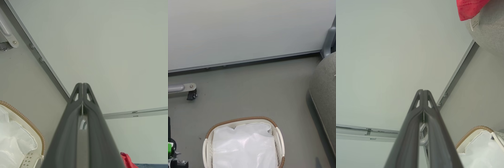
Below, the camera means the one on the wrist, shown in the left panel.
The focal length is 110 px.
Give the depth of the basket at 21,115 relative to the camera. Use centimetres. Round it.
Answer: 38 centimetres.
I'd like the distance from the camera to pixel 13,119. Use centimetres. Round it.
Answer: 38 centimetres.
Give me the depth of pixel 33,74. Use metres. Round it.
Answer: 0.65 metres.
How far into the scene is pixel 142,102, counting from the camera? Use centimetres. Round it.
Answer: 77 centimetres.
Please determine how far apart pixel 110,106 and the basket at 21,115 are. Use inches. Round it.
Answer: 25 inches.
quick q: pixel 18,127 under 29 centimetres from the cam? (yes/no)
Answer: No.
